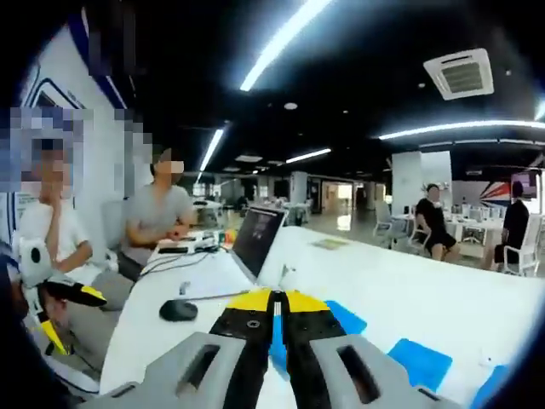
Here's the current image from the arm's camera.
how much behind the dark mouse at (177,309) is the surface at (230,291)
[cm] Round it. approx. 15 cm
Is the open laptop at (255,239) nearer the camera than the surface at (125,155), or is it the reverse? the open laptop at (255,239)
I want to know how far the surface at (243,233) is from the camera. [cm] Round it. approx. 74 cm
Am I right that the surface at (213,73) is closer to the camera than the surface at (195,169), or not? yes
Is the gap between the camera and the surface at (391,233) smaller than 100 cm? no
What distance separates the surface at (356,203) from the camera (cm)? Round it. approx. 471 cm
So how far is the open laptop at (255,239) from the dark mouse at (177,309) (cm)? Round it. approx. 35 cm
